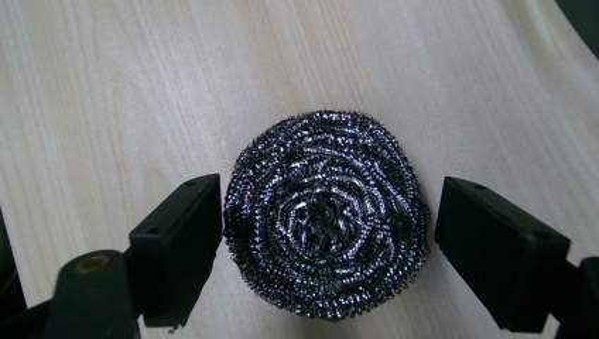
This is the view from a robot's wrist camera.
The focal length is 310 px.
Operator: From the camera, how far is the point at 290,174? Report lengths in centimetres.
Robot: 8.2 cm.
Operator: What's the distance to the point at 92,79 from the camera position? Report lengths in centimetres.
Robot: 12.9 cm.
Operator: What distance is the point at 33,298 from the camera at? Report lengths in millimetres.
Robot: 127 mm.
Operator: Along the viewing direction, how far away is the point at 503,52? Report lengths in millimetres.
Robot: 113 mm.
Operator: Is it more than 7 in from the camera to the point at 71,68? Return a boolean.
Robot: False
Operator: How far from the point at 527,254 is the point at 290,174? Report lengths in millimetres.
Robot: 55 mm.
